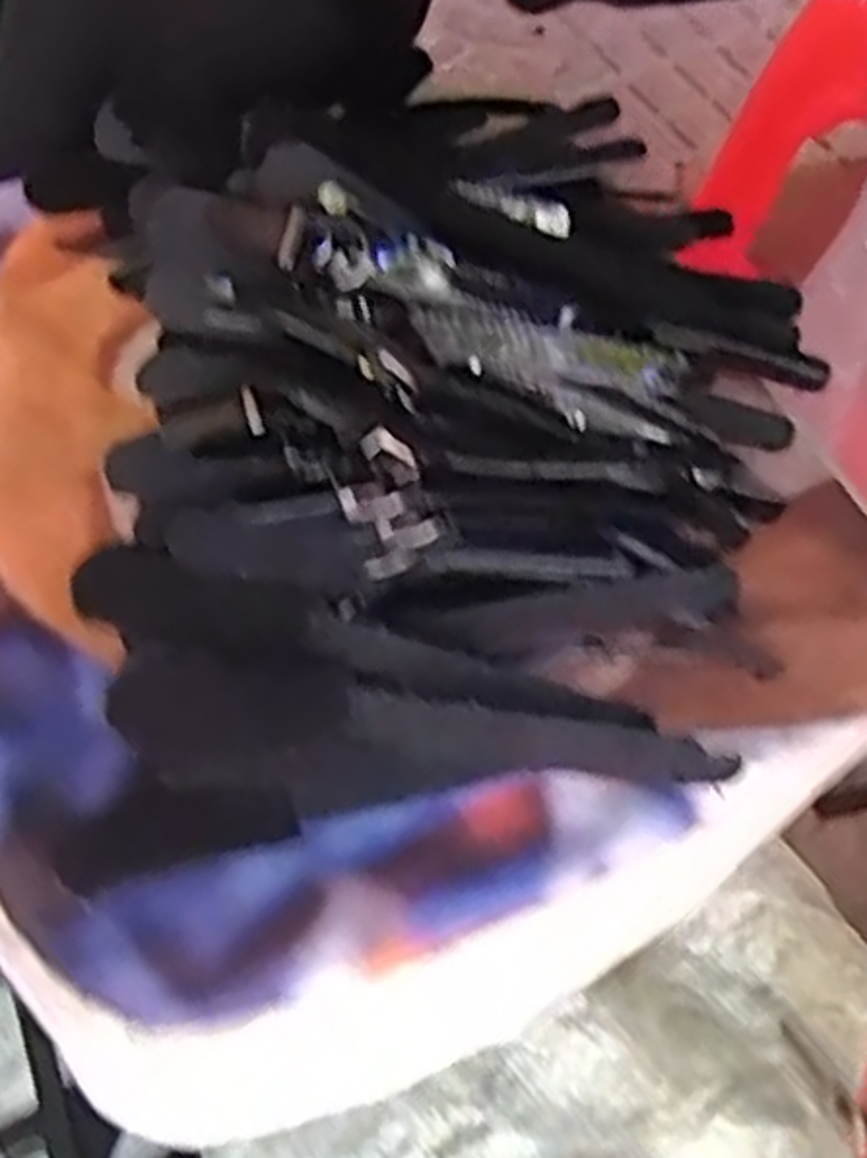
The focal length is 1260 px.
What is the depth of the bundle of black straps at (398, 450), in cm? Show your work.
Opposite edges: (440, 99), (440, 796)
Actual span ≈ 17.7 cm
Span in the image = 796 - 99 = 697 px
Depth = focal length × actual span / span in the image = 1260 × 17.7 / 697 = 32.0 cm
